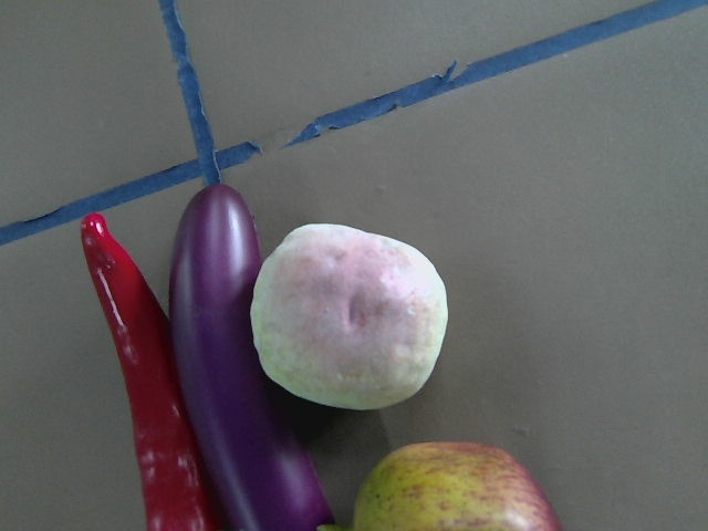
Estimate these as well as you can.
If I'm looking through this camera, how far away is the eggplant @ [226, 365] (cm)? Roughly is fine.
Depth: 21 centimeters.
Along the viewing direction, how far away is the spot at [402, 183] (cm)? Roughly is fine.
Roughly 25 centimeters from the viewpoint.
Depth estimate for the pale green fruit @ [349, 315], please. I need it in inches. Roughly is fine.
It's roughly 7 inches from the lens.
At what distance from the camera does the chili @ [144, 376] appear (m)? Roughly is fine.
Depth: 0.23 meters.
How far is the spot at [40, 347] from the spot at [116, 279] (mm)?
Estimated: 76 millimeters.
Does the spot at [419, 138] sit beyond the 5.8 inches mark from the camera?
yes
